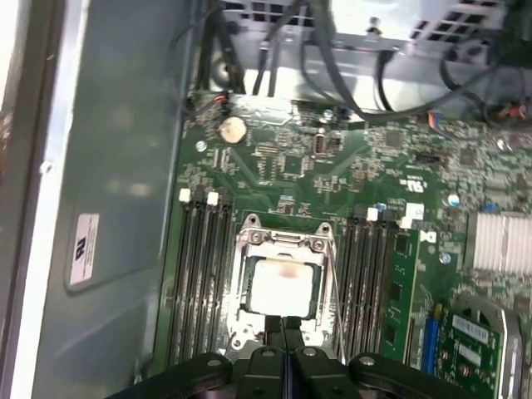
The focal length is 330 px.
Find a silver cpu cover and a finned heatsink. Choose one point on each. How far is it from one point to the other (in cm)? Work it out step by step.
Silver cpu cover: at (283, 269), depth ≈ 24.2 cm
Finned heatsink: at (499, 238), depth ≈ 23.9 cm
Difference across the image ≈ 16.0 cm
Depth difference = 24.2 − 23.9 = 0.3 cm
Total distance = √(difference across the image² + depth difference²) = √(16.0² + 0.3²) = 16.0 cm
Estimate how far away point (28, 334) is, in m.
0.103
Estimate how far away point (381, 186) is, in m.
0.251
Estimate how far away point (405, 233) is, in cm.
22.9
